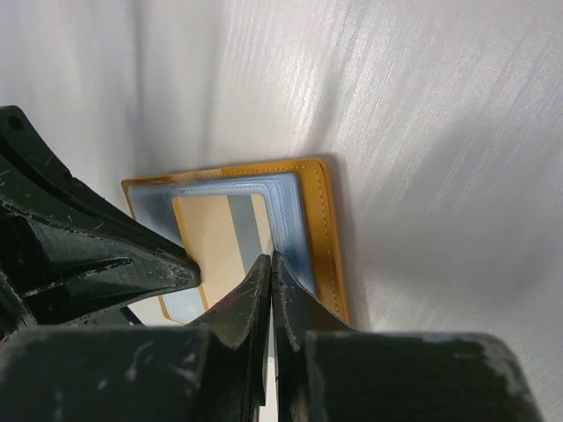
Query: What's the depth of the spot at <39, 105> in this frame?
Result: I'd say 29.1 cm.
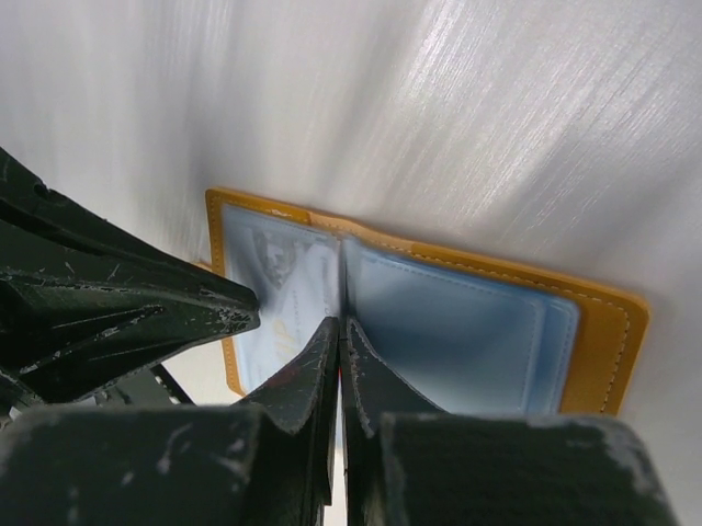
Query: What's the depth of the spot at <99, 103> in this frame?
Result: I'd say 21.0 cm.
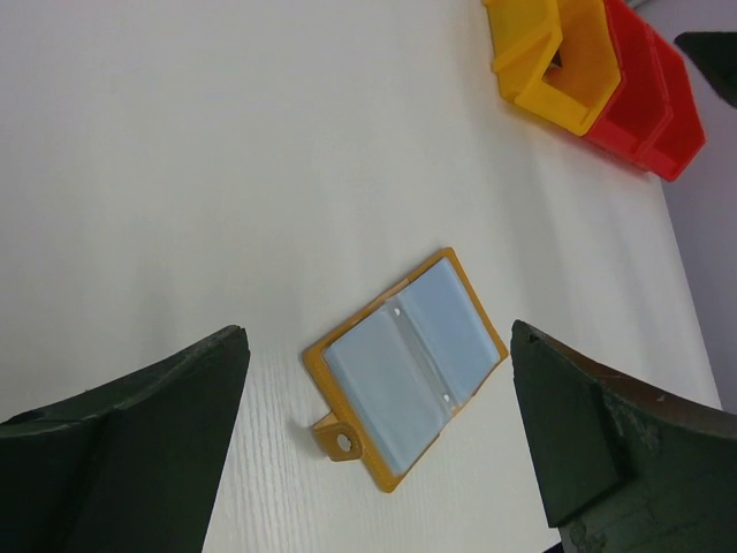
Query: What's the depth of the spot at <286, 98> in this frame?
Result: I'd say 30.6 cm.
